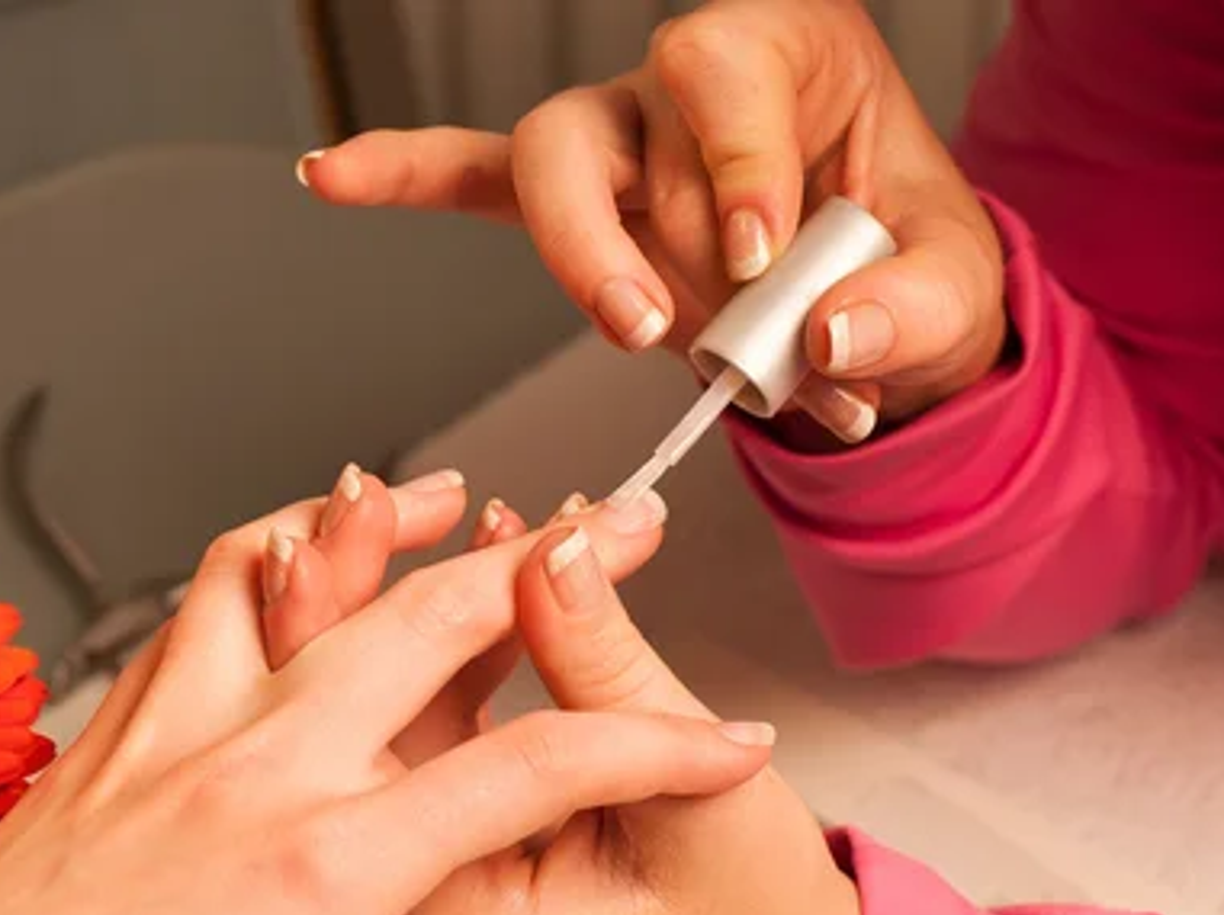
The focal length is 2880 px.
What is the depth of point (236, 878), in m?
0.415
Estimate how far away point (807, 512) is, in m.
0.586
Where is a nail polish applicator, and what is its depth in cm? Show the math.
Position in the image: (766, 332)
Edges: (628, 505), (865, 210)
Size in the image = sqrt((865 - 628)^2 + (505 - 210)^2) = 378 px
Real size: about 6.3 cm
Depth = focal length * real size / size in the image = 2880 * 6.3 / 378 = 48.0 cm
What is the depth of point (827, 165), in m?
0.541
